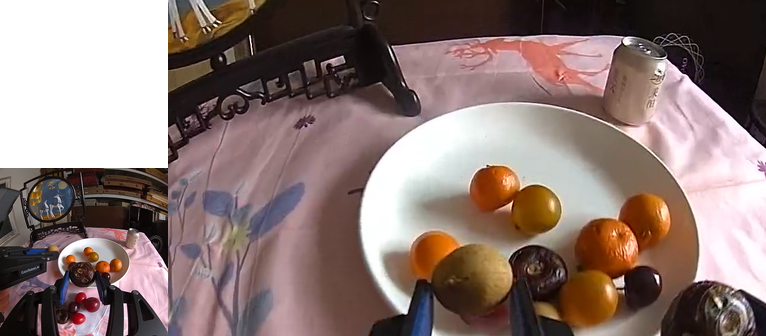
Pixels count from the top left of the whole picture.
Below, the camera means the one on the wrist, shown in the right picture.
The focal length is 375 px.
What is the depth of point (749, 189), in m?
0.316
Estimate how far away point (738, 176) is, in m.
0.327
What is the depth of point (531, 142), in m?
0.351
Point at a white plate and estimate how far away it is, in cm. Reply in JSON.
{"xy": [549, 150], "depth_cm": 34.9}
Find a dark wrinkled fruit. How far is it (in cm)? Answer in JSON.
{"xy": [710, 321], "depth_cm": 10.1}
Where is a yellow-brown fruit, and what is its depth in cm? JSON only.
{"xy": [471, 280], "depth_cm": 11.4}
